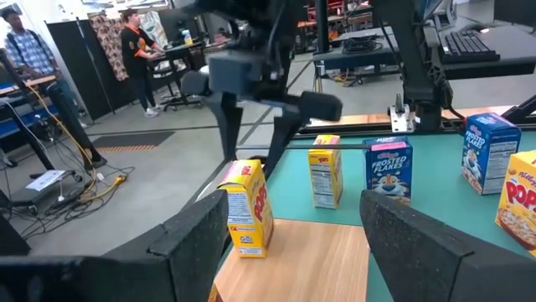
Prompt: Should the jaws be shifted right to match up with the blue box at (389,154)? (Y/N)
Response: Y.

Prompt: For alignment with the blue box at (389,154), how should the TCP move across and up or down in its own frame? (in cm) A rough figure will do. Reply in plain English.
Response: Shift 18cm to the right and 9cm down.

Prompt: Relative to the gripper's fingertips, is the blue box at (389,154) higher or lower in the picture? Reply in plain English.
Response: In the picture, the blue box at (389,154) appears higher than the gripper's fingertips.

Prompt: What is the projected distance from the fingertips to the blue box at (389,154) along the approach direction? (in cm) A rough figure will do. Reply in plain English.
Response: Roughly 31cm.

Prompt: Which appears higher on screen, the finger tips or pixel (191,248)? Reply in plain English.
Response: In the photo, the finger tips appear higher than pixel (191,248).

